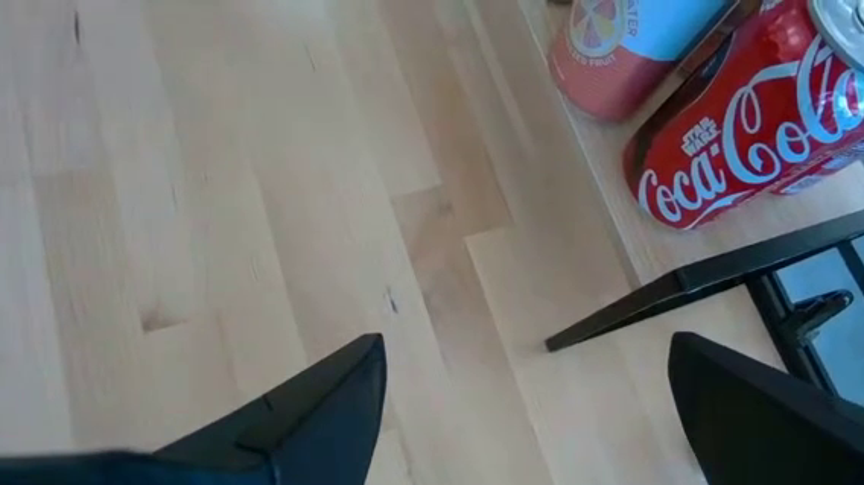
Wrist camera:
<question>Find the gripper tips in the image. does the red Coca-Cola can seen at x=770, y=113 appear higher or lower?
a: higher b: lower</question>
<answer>a</answer>
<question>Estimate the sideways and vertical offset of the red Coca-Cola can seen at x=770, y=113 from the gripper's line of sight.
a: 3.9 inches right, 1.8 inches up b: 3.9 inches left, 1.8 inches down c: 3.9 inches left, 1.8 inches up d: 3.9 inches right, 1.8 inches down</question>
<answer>a</answer>
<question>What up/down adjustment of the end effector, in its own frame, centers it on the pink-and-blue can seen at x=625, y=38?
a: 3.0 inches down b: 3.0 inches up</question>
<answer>b</answer>
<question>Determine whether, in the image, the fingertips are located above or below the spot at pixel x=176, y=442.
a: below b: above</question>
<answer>b</answer>
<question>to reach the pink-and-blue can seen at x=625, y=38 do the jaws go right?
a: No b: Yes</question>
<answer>b</answer>
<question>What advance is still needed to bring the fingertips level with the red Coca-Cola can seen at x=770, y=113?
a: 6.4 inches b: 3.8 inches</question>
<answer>b</answer>
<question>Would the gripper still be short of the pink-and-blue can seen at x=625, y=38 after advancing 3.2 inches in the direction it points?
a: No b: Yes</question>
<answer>b</answer>
